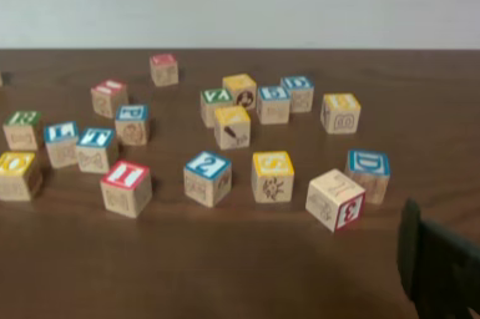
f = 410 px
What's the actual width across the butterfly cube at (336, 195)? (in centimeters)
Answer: 4.7 cm
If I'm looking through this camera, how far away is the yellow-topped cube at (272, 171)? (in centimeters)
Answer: 32.3 cm
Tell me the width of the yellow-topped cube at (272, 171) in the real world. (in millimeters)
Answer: 33 mm
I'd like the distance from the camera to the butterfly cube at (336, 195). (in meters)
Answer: 0.297 m
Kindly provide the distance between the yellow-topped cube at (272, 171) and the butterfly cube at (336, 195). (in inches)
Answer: 2.0 in
